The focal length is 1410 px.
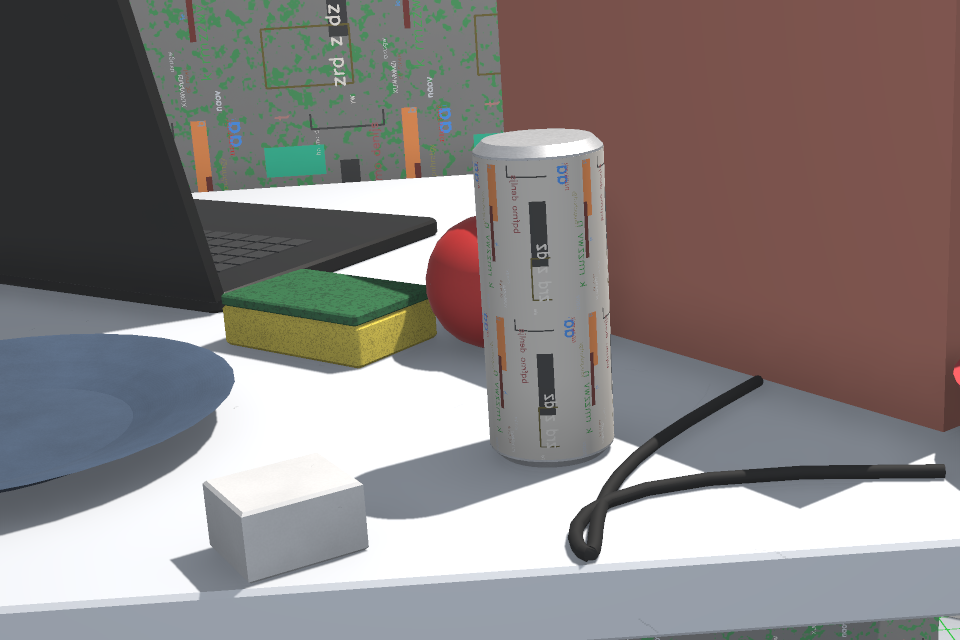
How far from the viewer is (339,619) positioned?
1.624ft

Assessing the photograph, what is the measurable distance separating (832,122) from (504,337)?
0.174 m

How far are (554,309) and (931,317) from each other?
0.161 meters

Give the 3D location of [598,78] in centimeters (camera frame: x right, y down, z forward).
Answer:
(6.1, -12.5, 72.8)

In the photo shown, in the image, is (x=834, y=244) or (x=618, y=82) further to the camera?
(x=618, y=82)

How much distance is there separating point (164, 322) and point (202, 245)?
0.052m

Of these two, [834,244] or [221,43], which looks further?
[221,43]

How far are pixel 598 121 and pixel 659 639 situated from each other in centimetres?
80.0

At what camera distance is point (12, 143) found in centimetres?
87.8

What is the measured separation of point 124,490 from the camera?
58.8 centimetres

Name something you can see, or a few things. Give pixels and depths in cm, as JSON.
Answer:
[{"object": "sponge", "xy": [329, 317], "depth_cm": 73.2}, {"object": "can", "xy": [545, 295], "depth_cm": 56.0}]

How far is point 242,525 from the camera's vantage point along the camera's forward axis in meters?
0.489

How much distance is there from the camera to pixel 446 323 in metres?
0.734

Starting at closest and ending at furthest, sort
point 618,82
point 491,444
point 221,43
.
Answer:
point 491,444
point 618,82
point 221,43

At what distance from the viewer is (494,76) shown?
4.097 ft

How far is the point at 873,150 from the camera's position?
0.594m

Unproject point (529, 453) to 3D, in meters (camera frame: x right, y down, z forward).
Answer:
(0.020, 0.055, 0.580)

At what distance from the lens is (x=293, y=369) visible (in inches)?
29.01
